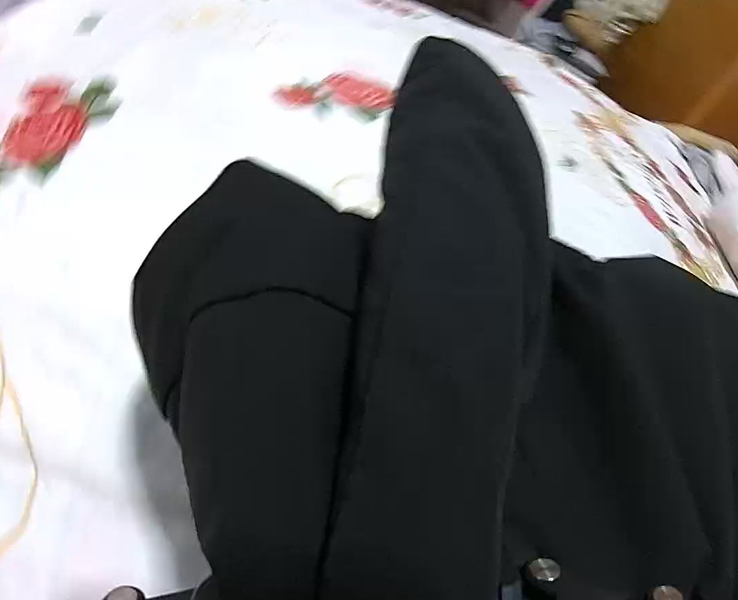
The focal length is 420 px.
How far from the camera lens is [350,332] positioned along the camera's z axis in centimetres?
8.6

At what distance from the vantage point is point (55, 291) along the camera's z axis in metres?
0.21

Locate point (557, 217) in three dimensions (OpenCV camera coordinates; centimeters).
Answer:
(22.2, -10.7, 46.5)

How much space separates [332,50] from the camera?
53.3 cm

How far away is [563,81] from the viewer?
0.92 meters

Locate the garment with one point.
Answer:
(453, 321)

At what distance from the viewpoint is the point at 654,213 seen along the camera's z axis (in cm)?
63.4

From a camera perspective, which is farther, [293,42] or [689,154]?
[689,154]

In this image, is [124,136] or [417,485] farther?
[124,136]

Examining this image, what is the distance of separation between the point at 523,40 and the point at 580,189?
1.08 meters

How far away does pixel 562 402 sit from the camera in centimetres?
21.8

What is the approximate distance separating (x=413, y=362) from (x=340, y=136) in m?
0.37

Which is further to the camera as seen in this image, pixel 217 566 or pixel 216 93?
pixel 216 93

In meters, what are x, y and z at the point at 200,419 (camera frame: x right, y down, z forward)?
(-0.034, 0.022, 0.076)

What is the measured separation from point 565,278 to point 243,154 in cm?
27.3

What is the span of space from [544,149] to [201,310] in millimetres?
614

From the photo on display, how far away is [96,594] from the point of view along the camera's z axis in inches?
5.33

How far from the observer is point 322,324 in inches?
3.34

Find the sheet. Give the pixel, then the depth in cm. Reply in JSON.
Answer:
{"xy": [55, 252], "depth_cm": 22.3}
